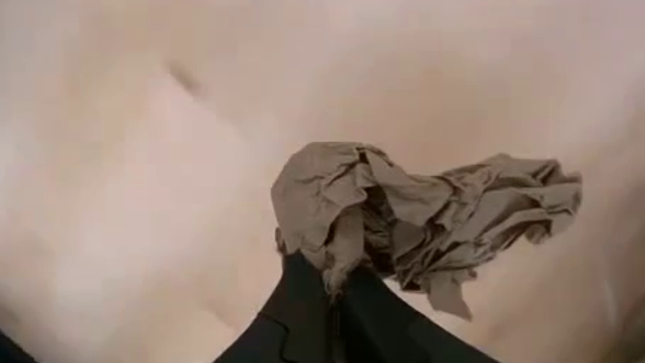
How far do you reckon the spot at x=153, y=223 is from the crumpled brown paper wad at x=425, y=214? Answer: about 137 millimetres
How far do you reckon the spot at x=302, y=40 is from the spot at x=505, y=2? Answer: about 69 millimetres
How far do you reckon the spot at x=257, y=288 is from the spot at x=413, y=338? Answer: about 139 millimetres
How far do you reckon the spot at x=304, y=10 is from the spot at x=65, y=314? Answer: about 185 millimetres
Who's farther from the camera here, the crumpled brown paper wad at x=425, y=214 or the spot at x=304, y=10? Answer: the spot at x=304, y=10
